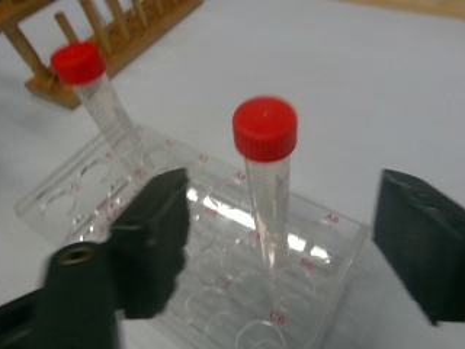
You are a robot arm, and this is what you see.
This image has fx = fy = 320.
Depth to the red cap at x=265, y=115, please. 9.9 cm from the camera.
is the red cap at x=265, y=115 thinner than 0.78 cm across No.
